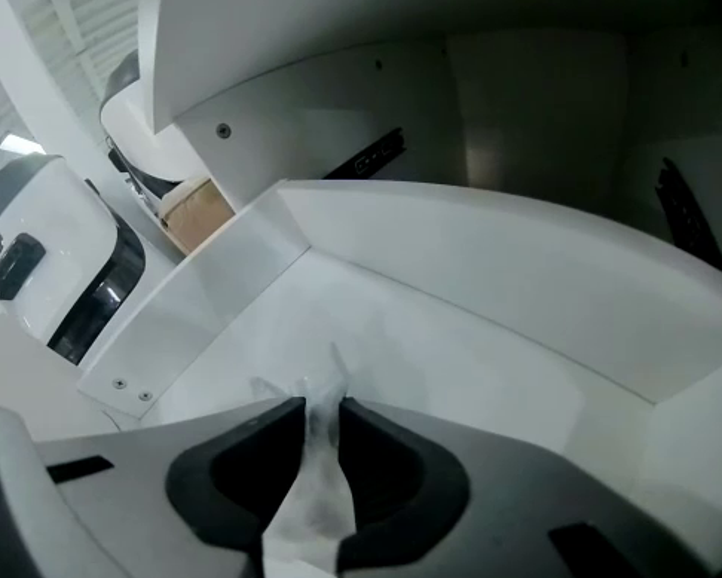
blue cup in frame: 0
the drawer floor @ <490, 343> distance from viewpoint: 150 mm
pixel <437, 113> observed depth: 363 mm
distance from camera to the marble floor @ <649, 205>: Marble floor not found
